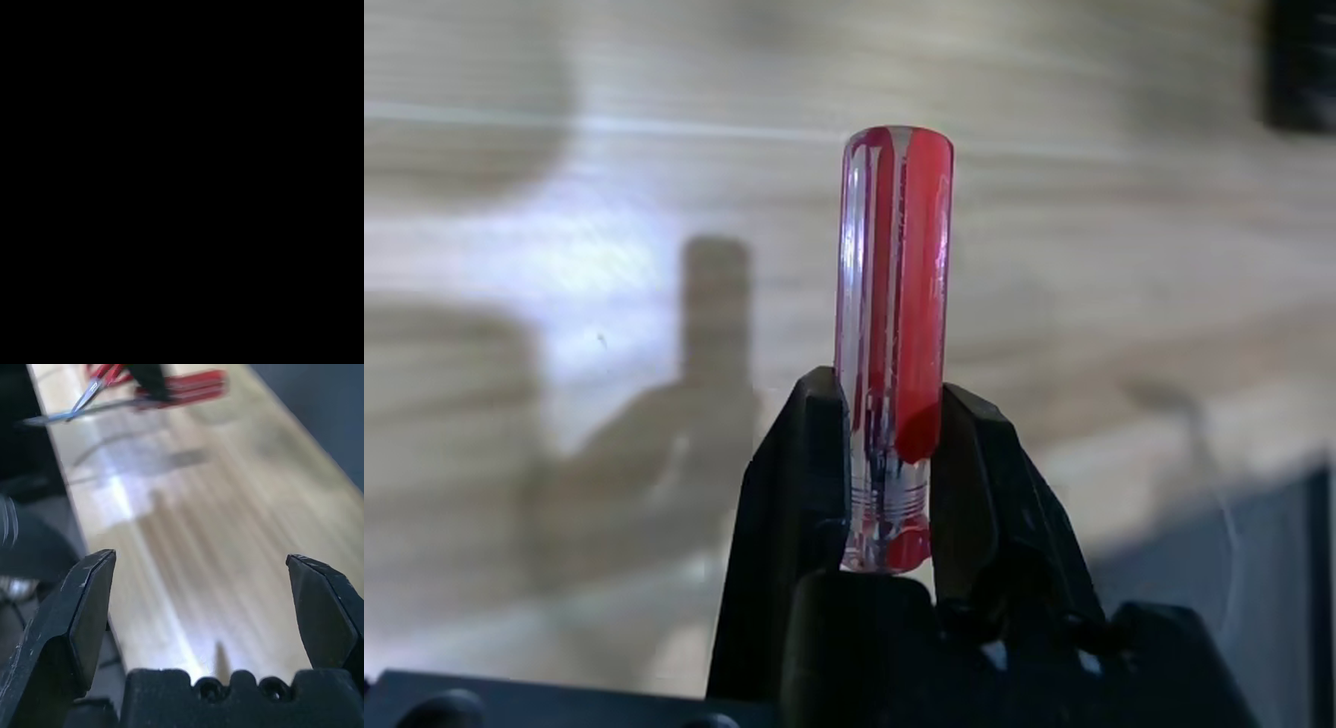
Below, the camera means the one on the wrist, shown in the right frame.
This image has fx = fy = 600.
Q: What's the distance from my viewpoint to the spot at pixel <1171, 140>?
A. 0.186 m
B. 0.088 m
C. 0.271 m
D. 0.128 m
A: C. 0.271 m
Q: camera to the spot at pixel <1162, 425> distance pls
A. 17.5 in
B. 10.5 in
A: B. 10.5 in
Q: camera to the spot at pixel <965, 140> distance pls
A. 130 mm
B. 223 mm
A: B. 223 mm
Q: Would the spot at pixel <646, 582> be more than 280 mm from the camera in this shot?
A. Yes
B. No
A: B. No
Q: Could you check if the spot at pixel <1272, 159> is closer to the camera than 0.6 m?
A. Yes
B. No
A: A. Yes
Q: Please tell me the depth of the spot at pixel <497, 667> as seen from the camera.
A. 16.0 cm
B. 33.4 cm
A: A. 16.0 cm
